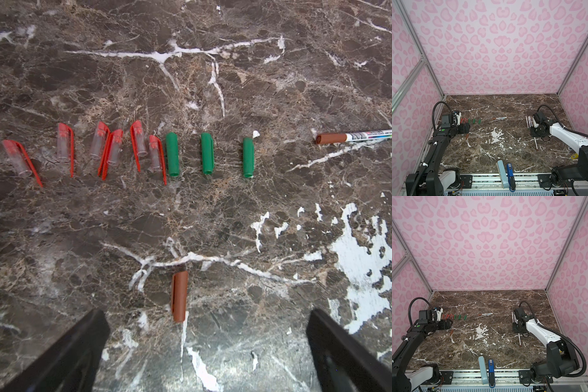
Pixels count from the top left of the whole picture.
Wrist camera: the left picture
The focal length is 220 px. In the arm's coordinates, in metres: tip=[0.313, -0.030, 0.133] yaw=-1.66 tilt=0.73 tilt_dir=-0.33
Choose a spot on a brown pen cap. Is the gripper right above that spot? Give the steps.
Brown pen cap: at (179, 296)
Going straight down, the gripper lands at: (175, 284)
Gap right in the picture ~ 0.005 m
Gap up in the picture ~ -0.010 m
Picture right, in the arm's axes = (cos(yaw), sin(yaw)) = (cos(-1.66), sin(-1.66)) = (-0.089, -0.996)
Picture up, in the arm's axes = (-sin(yaw), cos(yaw)) = (0.996, -0.089)
Move = gap right * picture right + gap up * picture up = 0.005 * (-0.089, -0.996) + (-0.010) * (0.996, -0.089) = (-0.010, -0.004) m
Target = tip + move = (0.313, -0.030) + (-0.010, -0.004) = (0.303, -0.034) m
Length of the move = sqrt((-0.010)**2 + (-0.004)**2) = 0.011 m
Lined up (within 0.02 m)? 0.011 < 0.02, so yes
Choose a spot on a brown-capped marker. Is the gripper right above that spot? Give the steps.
Brown-capped marker: at (358, 137)
Going straight down, the gripper lands at: (175, 284)
Gap right in the picture ~ 0.235 m
Gap up in the picture ~ 0.166 m
Picture right, in the arm's axes = (cos(yaw), sin(yaw)) = (cos(-1.66), sin(-1.66)) = (-0.089, -0.996)
Picture up, in the arm's axes = (-sin(yaw), cos(yaw)) = (0.996, -0.089)
Move = gap right * picture right + gap up * picture up = 0.235 * (-0.089, -0.996) + 0.166 * (0.996, -0.089) = (0.144, -0.249) m
Target = tip + move = (0.313, -0.030) + (0.144, -0.249) = (0.457, -0.279) m
Length of the move = sqrt(0.144**2 + (-0.249)**2) = 0.288 m
Lined up (within 0.02 m)? 0.288 >= 0.02, so no
